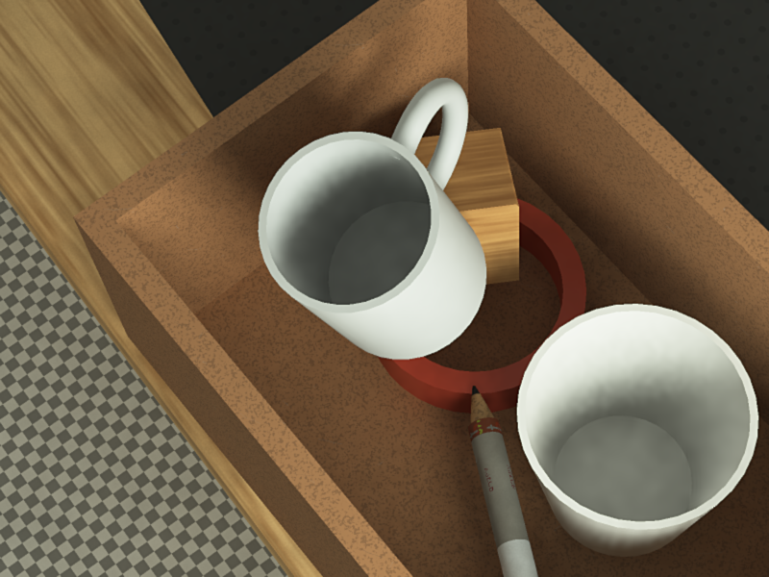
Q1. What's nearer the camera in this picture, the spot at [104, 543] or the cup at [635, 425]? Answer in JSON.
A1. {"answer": "cup at [635, 425]"}

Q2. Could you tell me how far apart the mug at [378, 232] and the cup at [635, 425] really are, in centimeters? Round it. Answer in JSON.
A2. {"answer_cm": 14}

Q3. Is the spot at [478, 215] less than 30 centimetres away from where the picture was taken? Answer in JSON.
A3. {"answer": false}

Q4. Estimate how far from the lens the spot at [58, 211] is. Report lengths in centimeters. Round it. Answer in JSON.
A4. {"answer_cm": 85}

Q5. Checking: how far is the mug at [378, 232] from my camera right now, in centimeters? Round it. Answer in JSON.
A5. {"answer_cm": 74}

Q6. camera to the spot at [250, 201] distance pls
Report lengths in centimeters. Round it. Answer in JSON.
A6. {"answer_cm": 78}

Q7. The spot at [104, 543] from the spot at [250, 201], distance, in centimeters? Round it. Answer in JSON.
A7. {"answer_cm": 84}

